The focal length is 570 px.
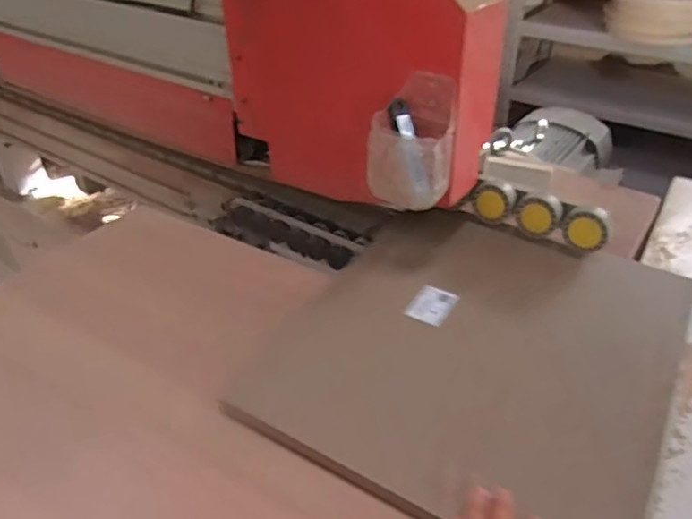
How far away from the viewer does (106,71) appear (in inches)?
45.58

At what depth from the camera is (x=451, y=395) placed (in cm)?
57.2

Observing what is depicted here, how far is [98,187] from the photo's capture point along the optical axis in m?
1.25

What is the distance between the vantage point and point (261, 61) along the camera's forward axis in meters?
0.78

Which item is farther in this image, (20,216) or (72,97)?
(20,216)

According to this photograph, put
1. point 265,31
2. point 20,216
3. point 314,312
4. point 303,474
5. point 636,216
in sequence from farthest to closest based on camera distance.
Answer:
point 20,216, point 636,216, point 265,31, point 314,312, point 303,474

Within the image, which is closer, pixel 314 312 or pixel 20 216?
pixel 314 312

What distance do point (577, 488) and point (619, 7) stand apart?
187.3 centimetres

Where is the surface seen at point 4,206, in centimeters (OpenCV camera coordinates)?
(-85.2, -13.3, 145.4)

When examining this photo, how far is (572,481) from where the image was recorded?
19.43 inches

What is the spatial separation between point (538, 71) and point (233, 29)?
2.01 metres

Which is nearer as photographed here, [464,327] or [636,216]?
[464,327]

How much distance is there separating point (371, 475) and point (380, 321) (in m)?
0.19

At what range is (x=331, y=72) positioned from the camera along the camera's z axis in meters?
0.75

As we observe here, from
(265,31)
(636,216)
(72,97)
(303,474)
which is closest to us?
(303,474)

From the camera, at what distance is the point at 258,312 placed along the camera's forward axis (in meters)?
0.68

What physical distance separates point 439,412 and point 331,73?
45.1cm

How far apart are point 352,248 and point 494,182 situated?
21.9 cm

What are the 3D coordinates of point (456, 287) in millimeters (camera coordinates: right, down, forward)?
(134, 34, 690)

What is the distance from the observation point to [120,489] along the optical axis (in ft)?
1.73

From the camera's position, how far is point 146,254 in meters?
0.79

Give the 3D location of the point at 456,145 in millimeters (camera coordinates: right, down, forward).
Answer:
(130, -134, 667)

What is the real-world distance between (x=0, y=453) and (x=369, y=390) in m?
0.36
